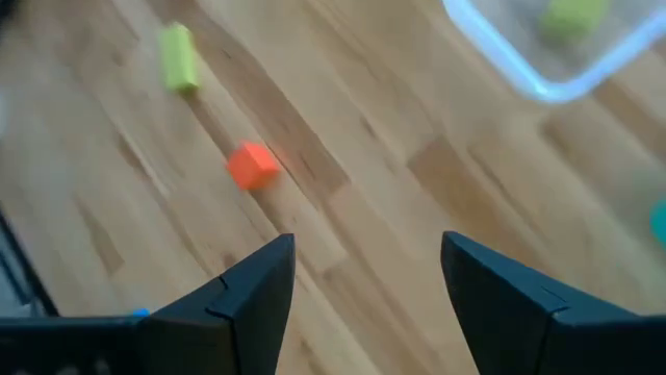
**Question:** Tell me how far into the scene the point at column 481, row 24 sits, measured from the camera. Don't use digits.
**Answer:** Twenty-six centimetres

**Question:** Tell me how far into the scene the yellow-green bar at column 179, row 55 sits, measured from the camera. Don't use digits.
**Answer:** Thirty-three centimetres

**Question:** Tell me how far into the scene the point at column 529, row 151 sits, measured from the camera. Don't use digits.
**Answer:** Twenty-six centimetres

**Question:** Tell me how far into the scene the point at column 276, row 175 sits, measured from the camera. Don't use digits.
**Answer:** Thirty-two centimetres

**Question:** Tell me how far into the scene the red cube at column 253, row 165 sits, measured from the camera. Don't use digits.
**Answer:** Thirty centimetres

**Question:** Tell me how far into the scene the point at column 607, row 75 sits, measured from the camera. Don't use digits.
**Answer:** Twenty-four centimetres

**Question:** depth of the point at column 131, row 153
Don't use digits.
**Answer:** Thirty-eight centimetres

